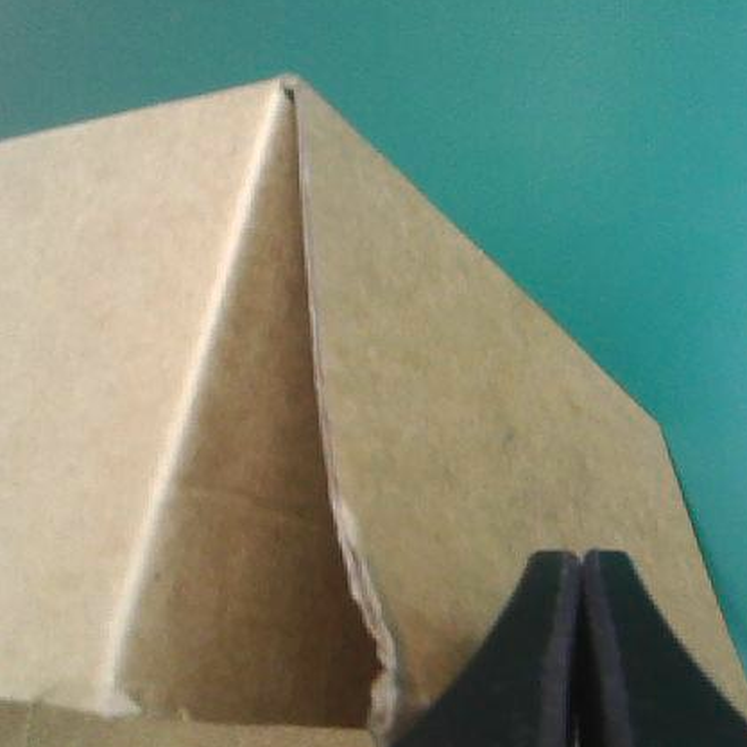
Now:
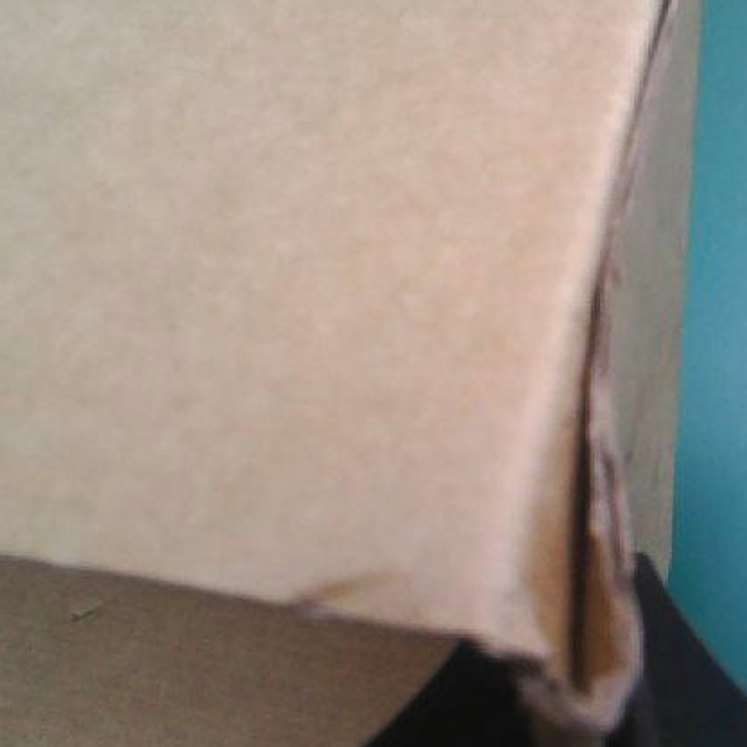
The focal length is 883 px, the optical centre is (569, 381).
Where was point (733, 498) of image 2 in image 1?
[720, 415]
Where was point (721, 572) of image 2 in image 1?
[706, 489]
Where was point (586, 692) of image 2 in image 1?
moved
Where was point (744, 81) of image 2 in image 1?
out of view
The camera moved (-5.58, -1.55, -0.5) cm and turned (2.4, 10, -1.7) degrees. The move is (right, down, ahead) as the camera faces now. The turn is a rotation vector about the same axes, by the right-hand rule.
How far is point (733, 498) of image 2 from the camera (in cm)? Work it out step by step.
Match in image 1: (720, 415)
Lens distortion: small
With the camera's turn undone = (720, 415) rotated by (-2.4, -10, 1.7) degrees = (563, 454)
Parallax in x = 563 − 733 = -170 px
Pixels from centre = 563 − 569 = -6 px
Depth = (focal length × move right − pixels from centre × move ahead) ÷ parallax = (883 × (-5.58) − (-6) × (-0.5)) ÷ (-170) = (-4927.14 − 3) ÷ (-170) = -4930.14 ÷ (-170) = 29.0 cm
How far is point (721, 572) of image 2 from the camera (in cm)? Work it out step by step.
Match in image 1: (706, 489)
Lens distortion: small
With the camera's turn undone = (706, 489) rotated by (-2.4, -10, 1.7) degrees = (547, 527)
Parallax in x = 547 − 721 = -174 px
Pixels from centre = 547 − 569 = -22 px
Depth = (focal length × move right − pixels from centre × move ahead) ÷ parallax = (883 × (-5.58) − (-22) × (-0.5)) ÷ (-174) = (-4927.14 − 11) ÷ (-174) = -4938.14 ÷ (-174) = 28.4 cm
